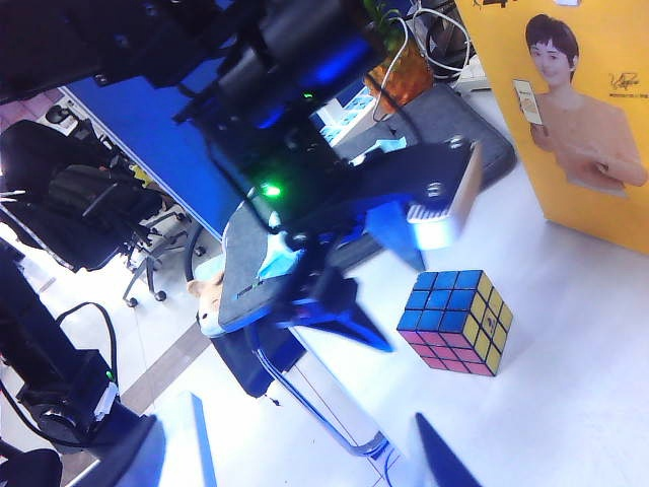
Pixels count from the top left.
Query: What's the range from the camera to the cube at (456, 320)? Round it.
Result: about 33 centimetres
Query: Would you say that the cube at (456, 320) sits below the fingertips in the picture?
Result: no
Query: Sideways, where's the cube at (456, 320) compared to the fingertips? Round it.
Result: 9 centimetres right
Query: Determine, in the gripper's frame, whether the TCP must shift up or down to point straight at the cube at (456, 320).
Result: down
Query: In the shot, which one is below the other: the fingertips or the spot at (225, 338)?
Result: the fingertips
